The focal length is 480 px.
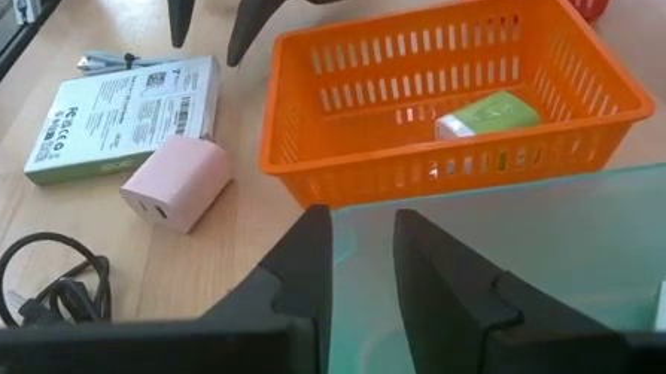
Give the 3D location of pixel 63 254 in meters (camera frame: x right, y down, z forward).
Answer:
(-0.146, 0.036, 0.263)

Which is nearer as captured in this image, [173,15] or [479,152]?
[479,152]

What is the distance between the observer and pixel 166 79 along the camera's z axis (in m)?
0.324

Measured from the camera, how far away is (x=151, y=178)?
0.252 metres

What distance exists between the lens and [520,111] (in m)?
0.223

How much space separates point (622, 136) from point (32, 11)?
0.572 m

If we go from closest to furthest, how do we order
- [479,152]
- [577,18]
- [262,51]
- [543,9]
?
[479,152] < [577,18] < [543,9] < [262,51]

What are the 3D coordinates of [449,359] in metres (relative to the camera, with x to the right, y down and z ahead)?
(0.018, 0.027, 0.077)

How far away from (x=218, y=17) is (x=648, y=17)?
0.342 metres

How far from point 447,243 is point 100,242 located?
9.05 inches

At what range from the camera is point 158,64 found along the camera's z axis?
335mm

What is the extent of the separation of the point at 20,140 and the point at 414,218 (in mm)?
354

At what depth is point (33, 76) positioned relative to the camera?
0.423 m

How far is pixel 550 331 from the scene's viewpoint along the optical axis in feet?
0.197

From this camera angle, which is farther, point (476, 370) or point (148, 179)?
point (148, 179)

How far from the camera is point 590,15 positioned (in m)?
0.317

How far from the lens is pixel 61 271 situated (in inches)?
10.01

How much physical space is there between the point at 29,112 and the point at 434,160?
341 mm

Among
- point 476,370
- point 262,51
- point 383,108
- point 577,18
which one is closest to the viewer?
point 476,370

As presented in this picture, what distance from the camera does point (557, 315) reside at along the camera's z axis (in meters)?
0.064

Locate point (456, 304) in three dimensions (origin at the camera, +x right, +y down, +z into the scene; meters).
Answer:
(0.018, 0.017, 0.073)

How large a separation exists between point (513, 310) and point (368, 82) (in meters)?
0.231
